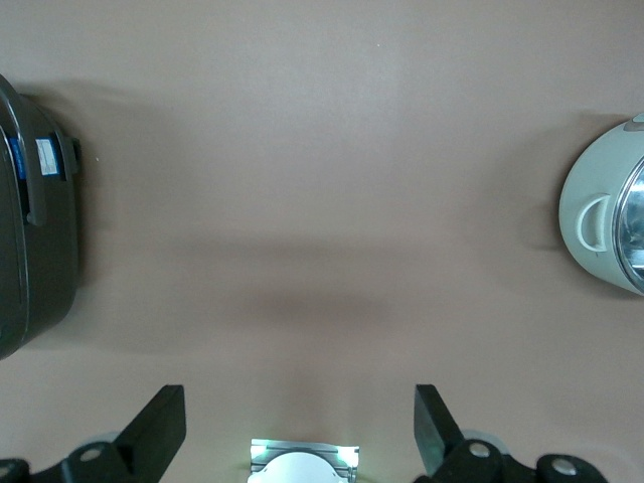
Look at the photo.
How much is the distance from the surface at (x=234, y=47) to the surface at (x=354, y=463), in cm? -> 71.6 centimeters.
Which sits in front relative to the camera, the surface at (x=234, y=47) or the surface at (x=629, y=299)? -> The surface at (x=234, y=47).
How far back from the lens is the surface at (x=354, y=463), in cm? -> 70.7 centimeters.
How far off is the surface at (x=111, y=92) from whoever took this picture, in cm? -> 55.4 centimeters.
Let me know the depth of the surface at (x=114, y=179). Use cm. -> 58.4 centimeters.
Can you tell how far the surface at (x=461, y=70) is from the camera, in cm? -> 54.6 centimeters.
